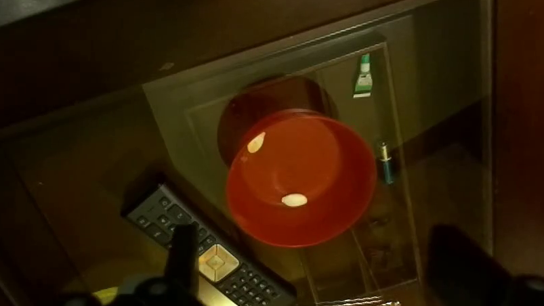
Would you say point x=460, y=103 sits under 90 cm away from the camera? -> Yep.
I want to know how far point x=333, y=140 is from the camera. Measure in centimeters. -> 43.2 cm.
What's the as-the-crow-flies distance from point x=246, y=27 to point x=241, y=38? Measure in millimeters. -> 9 mm.
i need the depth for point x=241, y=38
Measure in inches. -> 14.9 in.
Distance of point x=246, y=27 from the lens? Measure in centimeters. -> 37.5 cm.
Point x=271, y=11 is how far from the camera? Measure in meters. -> 0.373 m.
